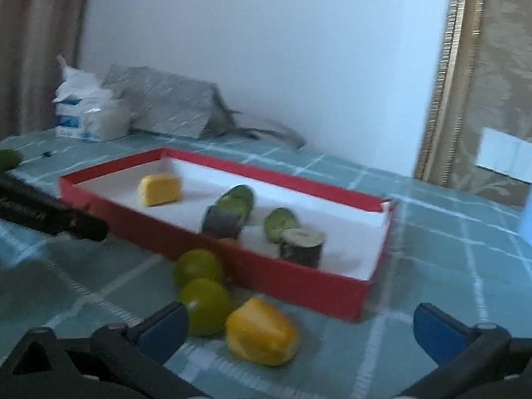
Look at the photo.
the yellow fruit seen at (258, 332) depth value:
18 centimetres
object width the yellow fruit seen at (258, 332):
4 centimetres
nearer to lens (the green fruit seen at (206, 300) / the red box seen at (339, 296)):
the green fruit
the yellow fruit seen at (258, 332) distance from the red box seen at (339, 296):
7 centimetres
